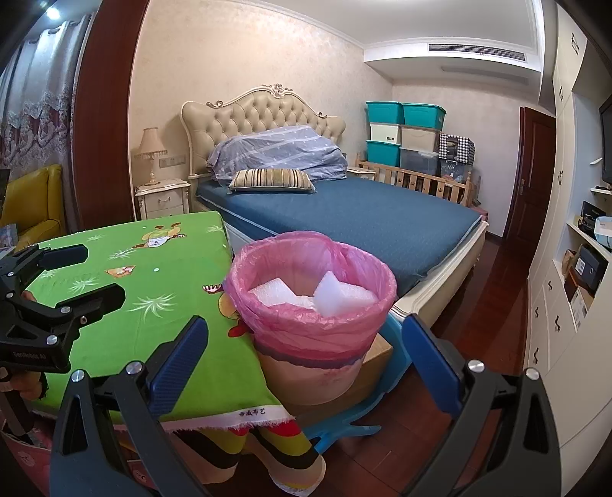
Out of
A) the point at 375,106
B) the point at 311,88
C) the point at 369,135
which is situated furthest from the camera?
the point at 369,135

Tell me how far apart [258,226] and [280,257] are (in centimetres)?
78.6

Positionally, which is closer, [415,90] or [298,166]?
[298,166]

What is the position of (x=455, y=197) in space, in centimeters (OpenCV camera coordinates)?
(184.6, -67.2, 242.7)

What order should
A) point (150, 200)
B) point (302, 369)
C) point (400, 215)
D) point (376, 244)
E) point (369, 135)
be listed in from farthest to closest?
point (369, 135), point (150, 200), point (400, 215), point (376, 244), point (302, 369)

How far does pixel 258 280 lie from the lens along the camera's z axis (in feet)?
1.230

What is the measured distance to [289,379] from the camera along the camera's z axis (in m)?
0.282

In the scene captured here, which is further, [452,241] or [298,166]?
[298,166]

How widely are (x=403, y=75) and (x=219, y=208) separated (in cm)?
385.8

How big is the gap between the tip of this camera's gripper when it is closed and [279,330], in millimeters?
120

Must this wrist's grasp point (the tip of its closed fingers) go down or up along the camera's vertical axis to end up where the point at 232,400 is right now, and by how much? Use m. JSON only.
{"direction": "down", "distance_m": 0.097}

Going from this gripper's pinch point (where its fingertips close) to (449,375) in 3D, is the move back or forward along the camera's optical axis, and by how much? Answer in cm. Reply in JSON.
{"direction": "back", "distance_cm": 6.5}

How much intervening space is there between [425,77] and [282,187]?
11.790 feet

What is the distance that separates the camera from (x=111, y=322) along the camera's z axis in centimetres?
22.4

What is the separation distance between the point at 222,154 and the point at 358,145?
232.4 centimetres

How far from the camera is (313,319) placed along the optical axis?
0.235m

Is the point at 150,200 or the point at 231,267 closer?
the point at 231,267

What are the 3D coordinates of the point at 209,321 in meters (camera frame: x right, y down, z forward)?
(-0.117, 0.084, 0.261)

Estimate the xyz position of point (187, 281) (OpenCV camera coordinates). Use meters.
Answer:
(-0.181, 0.045, 0.329)

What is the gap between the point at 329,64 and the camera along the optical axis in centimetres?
244.3

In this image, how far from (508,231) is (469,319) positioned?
229.8 cm

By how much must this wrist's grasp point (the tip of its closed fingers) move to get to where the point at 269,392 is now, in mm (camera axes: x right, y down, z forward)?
(-35, 99, 67)

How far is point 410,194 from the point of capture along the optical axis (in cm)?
178.9

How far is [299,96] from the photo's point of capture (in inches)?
90.39

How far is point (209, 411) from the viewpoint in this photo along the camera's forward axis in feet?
0.523

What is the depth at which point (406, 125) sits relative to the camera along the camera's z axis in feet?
8.826

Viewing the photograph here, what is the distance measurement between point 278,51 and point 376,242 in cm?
259.5
